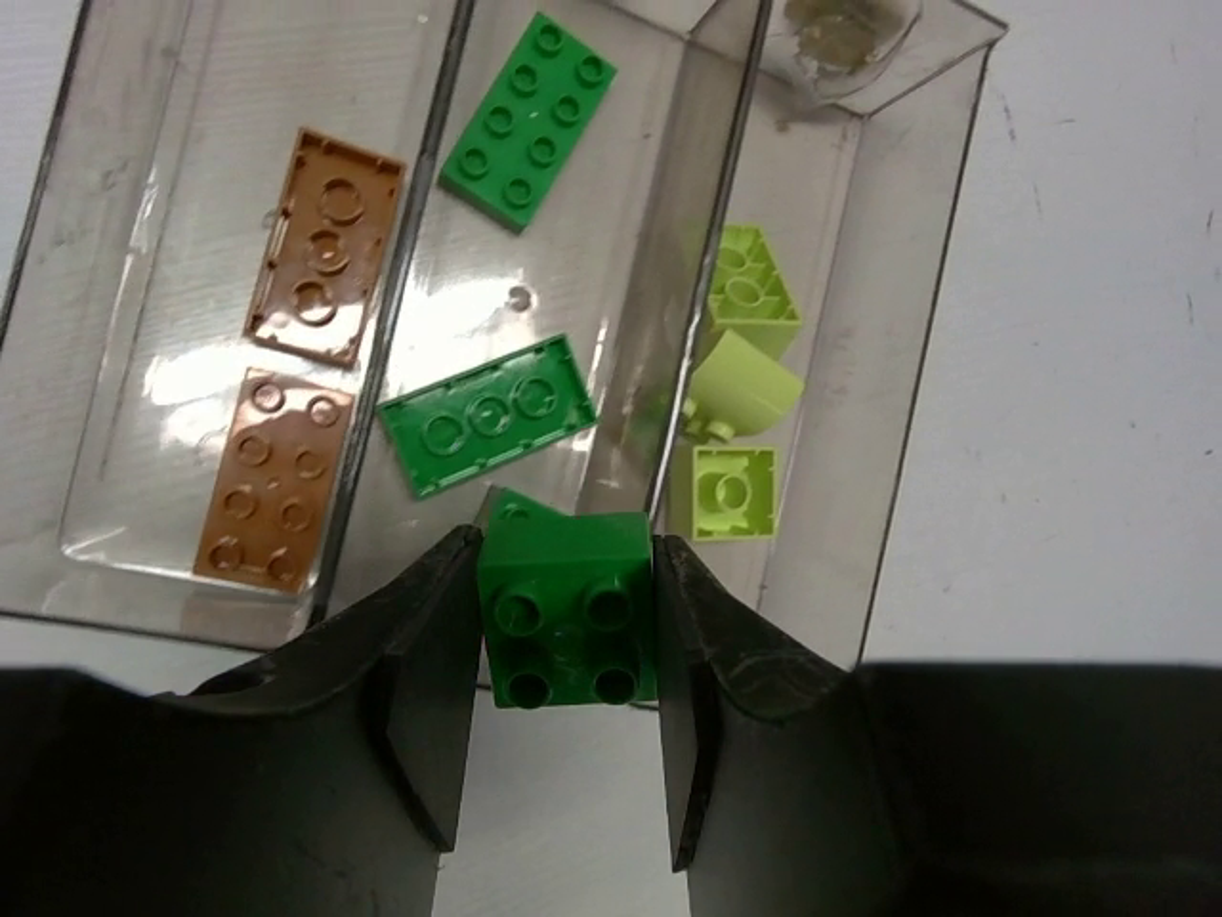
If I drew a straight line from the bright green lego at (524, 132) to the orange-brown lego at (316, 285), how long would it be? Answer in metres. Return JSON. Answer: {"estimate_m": 0.082}
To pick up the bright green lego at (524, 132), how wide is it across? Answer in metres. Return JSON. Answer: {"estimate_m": 0.031}
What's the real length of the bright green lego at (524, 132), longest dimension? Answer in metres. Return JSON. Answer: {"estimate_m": 0.065}
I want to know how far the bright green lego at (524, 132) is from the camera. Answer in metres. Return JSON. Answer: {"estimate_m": 0.239}
